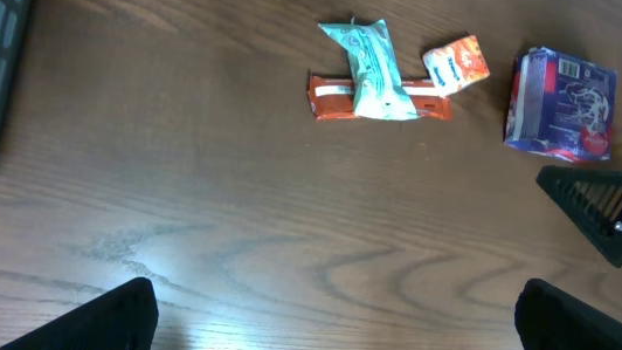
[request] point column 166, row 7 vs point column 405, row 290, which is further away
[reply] point column 405, row 290
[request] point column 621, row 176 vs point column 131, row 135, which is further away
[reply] point column 131, row 135
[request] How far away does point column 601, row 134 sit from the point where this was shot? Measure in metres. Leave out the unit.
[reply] 0.447
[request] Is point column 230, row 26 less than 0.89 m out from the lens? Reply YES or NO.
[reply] YES
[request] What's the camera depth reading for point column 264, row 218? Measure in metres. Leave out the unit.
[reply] 0.406
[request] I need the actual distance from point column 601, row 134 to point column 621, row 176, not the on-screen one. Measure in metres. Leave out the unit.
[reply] 0.262
